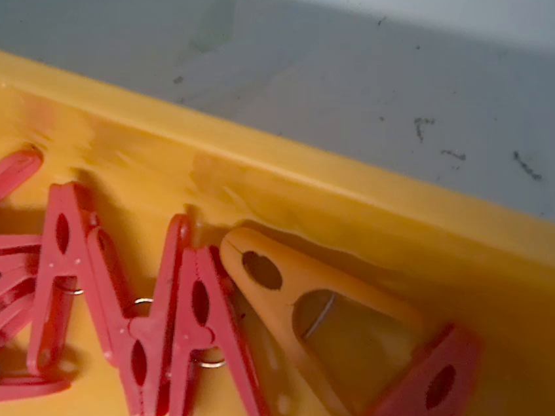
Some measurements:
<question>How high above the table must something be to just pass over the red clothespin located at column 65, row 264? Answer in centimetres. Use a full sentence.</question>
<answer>Measured up from the table, the highest point of the red clothespin located at column 65, row 264 is at 1.9 centimetres.</answer>
